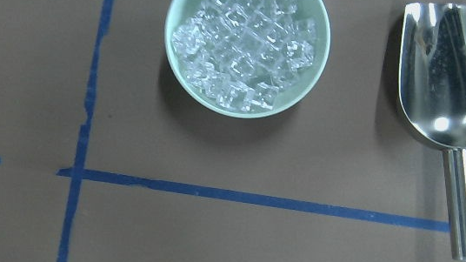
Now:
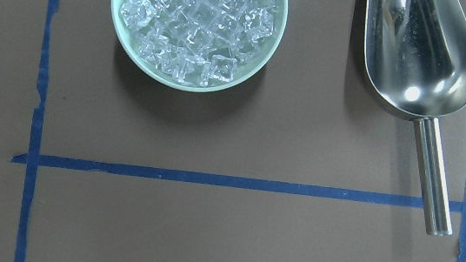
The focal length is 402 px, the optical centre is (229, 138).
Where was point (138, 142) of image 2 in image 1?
[178, 160]
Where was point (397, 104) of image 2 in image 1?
[427, 134]
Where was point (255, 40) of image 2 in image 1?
[294, 69]
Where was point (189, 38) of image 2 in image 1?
[234, 66]
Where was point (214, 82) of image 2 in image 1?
[256, 108]
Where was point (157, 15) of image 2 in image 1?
[204, 42]
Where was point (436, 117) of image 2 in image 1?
[464, 148]
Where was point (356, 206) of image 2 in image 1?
[383, 228]
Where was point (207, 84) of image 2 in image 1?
[249, 110]
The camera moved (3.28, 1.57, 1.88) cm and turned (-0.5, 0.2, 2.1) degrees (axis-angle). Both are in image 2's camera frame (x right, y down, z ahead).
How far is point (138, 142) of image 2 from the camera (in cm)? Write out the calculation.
In image 1: (178, 160)
Lens distortion: small
Corrected for the turn = (178, 160) rotated by (0.5, -0.2, -2.1) degrees = (177, 158)
Parallax in x = 177 − 138 = 39 px
Pixels from centre = 177 − 229 = -52 px
Depth = (focal length × move right − pixels from centre × move ahead) / parallax = (402 × 3.28 − (-52) × 1.88) / 39 = (1318.56 − (-97.76)) / 39 = 1416.32 / 39 = 36.3 cm
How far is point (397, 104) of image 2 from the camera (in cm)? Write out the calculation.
In image 1: (427, 134)
Lens distortion: small
Corrected for the turn = (427, 134) rotated by (0.5, -0.2, -2.1) degrees = (425, 123)
Parallax in x = 425 − 397 = 28 px
Pixels from centre = 425 − 229 = 196 px
Depth = (focal length × move right − pixels from centre × move ahead) / parallax = (402 × 3.28 − 196 × 1.88) / 28 = (1318.56 − 368.48) / 28 = 950.08 / 28 = 33.9 cm
